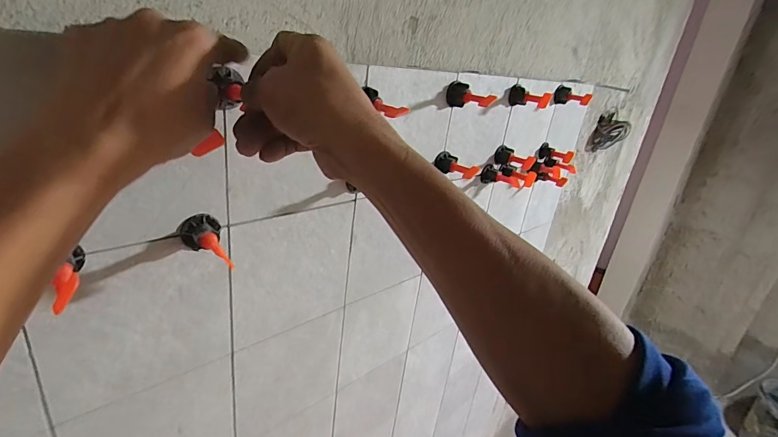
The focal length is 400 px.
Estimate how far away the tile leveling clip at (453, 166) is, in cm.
54.0
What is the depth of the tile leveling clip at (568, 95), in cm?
70.3
